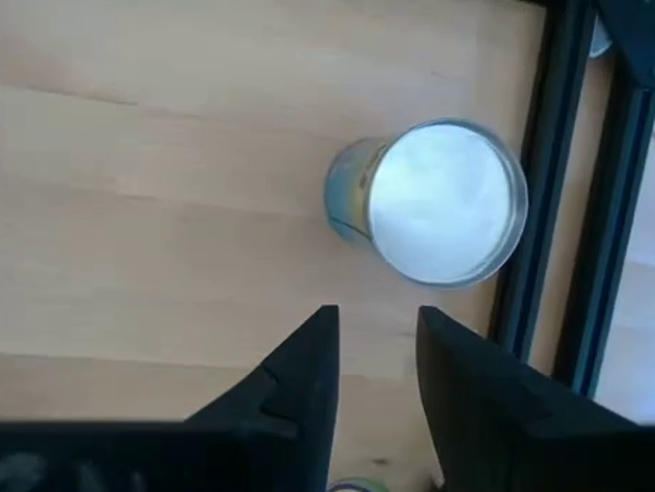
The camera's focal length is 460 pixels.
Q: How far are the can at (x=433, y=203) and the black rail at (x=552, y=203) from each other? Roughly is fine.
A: roughly 14 cm
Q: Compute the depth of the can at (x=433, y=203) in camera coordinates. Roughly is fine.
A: roughly 18 cm
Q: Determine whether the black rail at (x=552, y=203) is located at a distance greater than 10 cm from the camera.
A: yes
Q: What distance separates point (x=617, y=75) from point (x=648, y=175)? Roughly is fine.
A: roughly 7 cm
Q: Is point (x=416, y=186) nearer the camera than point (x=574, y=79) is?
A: yes
